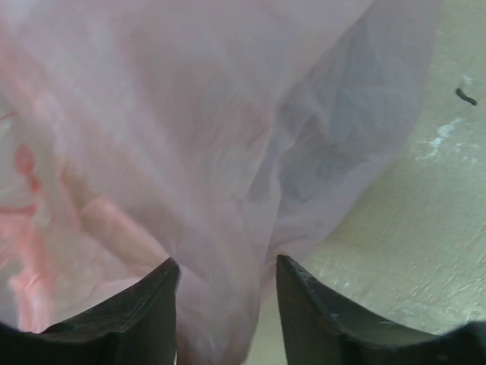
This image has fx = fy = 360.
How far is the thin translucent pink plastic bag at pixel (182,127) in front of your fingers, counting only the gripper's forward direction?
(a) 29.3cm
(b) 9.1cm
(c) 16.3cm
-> b
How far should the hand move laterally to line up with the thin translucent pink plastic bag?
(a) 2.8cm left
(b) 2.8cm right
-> a
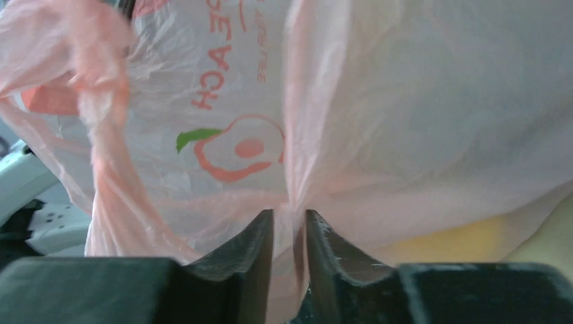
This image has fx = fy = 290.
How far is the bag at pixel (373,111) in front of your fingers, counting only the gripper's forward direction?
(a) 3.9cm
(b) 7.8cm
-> b
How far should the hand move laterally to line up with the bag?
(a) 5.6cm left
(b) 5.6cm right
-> b
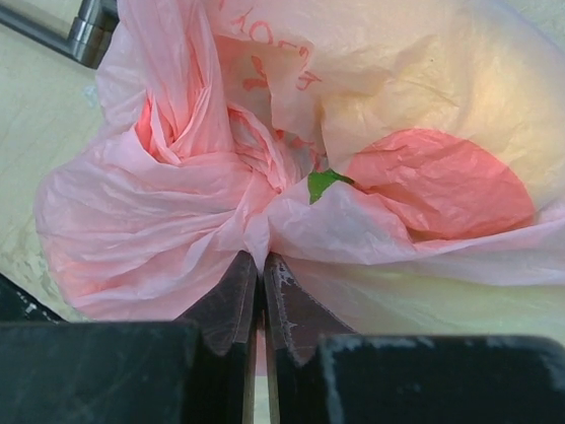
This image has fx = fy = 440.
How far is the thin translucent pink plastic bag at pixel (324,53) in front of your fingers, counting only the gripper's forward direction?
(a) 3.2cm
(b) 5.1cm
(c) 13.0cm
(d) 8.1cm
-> a
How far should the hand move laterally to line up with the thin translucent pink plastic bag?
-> 1.8cm right
